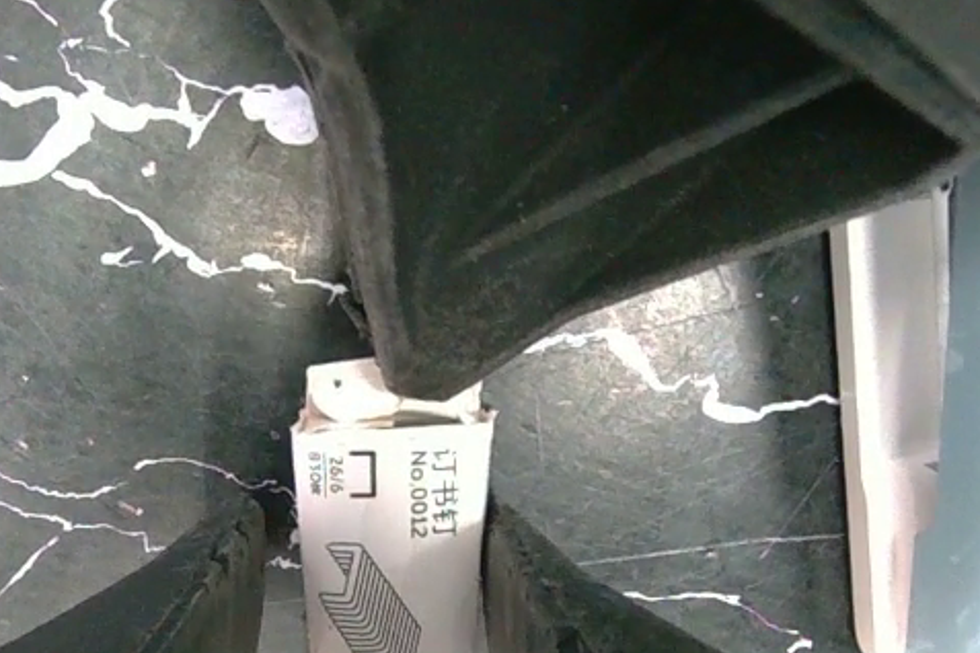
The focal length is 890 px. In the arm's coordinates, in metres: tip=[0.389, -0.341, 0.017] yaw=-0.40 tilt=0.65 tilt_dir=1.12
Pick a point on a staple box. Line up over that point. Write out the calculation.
Staple box: pixel (393, 606)
Spot straight below the gripper: (370, 514)
Error right in the picture ≈ 0.003 m
Error up in the picture ≈ -0.007 m
Picture right, in the arm's axes = (cos(yaw), sin(yaw)) = (cos(-0.40), sin(-0.40)) = (0.921, -0.389)
Picture up, in the arm's axes = (-sin(yaw), cos(yaw)) = (0.389, 0.921)
Move = error right × picture right + error up × picture up = 0.003 × (0.921, -0.389) + (-0.007) × (0.389, 0.921) = (0.000, -0.008) m
Target = tip + move = (0.389, -0.341) + (0.000, -0.008) = (0.389, -0.349) m
Length of the move = √(0.000² + (-0.008)²) = 0.008 m
Lined up to begin with (within 0.02 m)? 0.008 < 0.02, so yes
